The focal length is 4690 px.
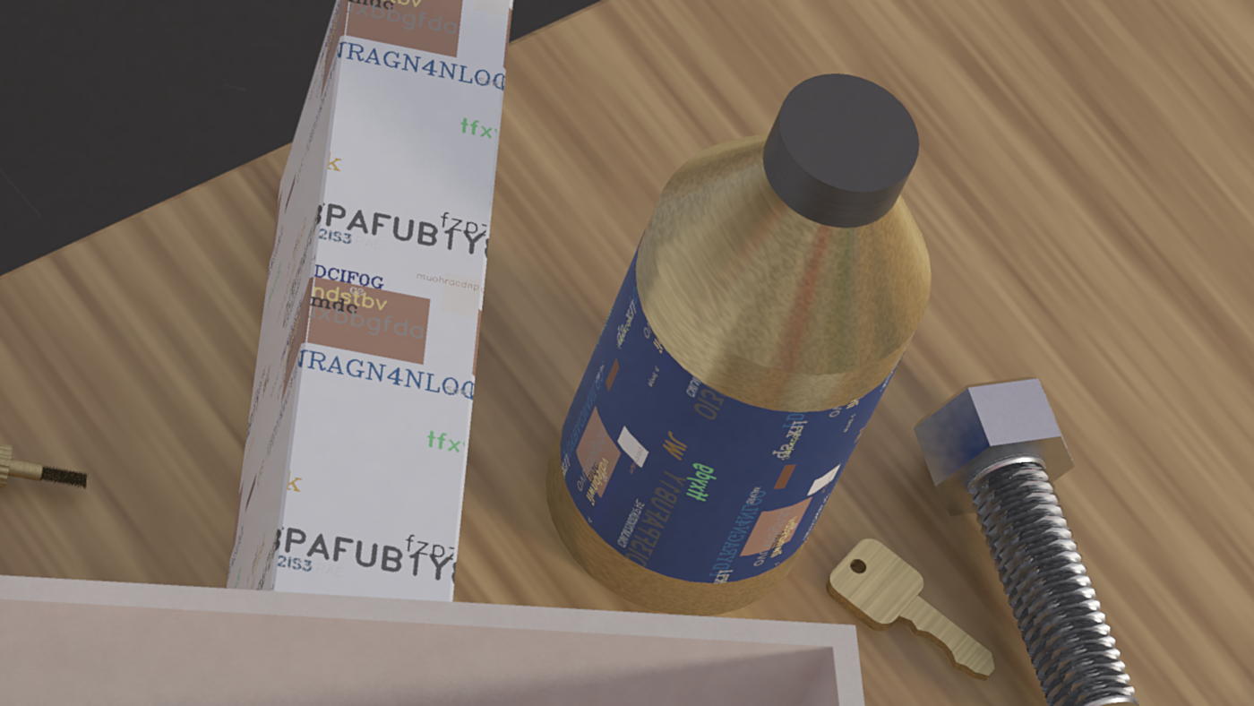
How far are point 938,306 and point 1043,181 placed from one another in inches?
2.02

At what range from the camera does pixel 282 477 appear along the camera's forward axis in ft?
3.15

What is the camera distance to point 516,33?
2.26 m

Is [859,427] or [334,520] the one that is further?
[859,427]

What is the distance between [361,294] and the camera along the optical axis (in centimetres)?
98.4

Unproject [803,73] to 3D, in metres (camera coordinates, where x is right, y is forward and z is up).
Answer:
(0.044, 1.162, 0.069)

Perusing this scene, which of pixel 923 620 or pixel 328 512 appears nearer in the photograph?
pixel 328 512

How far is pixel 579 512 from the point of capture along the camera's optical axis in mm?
1057

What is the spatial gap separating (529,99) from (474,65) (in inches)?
4.46

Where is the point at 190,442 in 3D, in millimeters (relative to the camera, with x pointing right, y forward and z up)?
(-99, 1060, -20)

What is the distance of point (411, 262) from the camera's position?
0.99 meters

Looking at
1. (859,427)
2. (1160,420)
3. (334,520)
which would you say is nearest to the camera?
(334,520)

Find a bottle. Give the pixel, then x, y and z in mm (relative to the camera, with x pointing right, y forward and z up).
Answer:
(744, 354), at (25, 982, 0)

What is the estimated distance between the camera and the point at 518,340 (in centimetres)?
109.7

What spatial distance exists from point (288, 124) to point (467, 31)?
117.5cm

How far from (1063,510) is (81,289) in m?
0.23

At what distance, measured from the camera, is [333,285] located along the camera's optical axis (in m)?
0.98

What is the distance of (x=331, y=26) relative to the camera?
1047 millimetres
